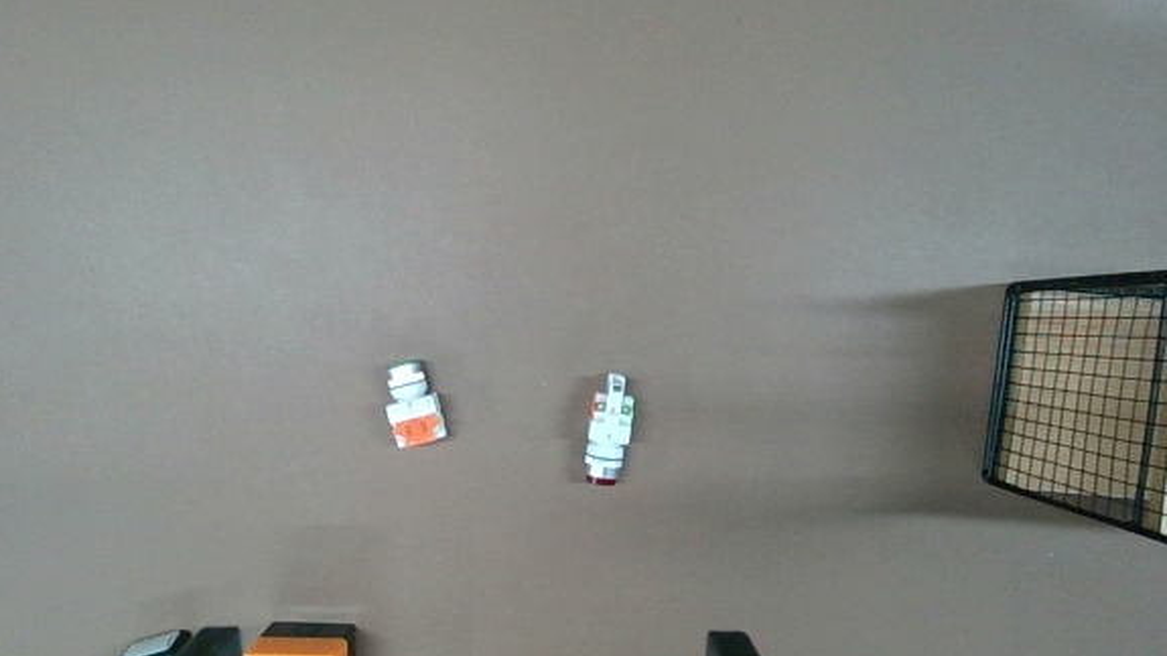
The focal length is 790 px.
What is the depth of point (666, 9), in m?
0.59
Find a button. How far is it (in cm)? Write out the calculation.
Location: (613, 433)
Edges: (603, 485), (617, 374)
Span in the image = sqrt((617 - 603)**2 + (485 - 374)**2) = 112 px
Actual span ~ 8.4 cm
Distance from the camera = focal length * actual span / span in the image = 790 * 8.4 / 112 = 59.2 cm
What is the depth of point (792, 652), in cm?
63.0
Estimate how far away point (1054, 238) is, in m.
0.60
